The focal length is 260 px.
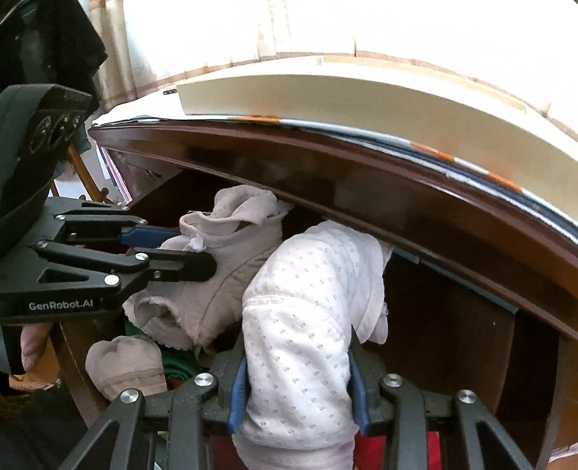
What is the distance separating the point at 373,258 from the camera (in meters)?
0.131

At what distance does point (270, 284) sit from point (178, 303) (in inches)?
3.55

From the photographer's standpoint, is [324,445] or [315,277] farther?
[315,277]

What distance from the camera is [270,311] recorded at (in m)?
0.088

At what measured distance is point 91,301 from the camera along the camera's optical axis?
0.275 feet

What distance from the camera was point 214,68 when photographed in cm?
72.3

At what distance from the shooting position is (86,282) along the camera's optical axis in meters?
0.083

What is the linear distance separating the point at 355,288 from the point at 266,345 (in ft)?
0.176

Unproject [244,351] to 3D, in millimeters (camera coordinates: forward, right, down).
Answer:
(91, -17, 45)

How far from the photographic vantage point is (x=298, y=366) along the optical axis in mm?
77

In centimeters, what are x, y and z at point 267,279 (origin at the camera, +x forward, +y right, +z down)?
(9.9, -0.8, 1.7)

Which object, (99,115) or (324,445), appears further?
(99,115)

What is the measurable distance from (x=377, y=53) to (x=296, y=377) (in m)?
0.680

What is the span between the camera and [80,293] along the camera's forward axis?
79 mm

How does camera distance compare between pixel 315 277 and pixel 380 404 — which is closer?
pixel 380 404

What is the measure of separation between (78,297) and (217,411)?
0.076 m

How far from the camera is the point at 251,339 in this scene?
87 millimetres

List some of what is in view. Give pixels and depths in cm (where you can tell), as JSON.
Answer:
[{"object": "rolled beige sock", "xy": [125, 368]}, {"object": "white dotted garment", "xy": [306, 295], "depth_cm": 9.1}]
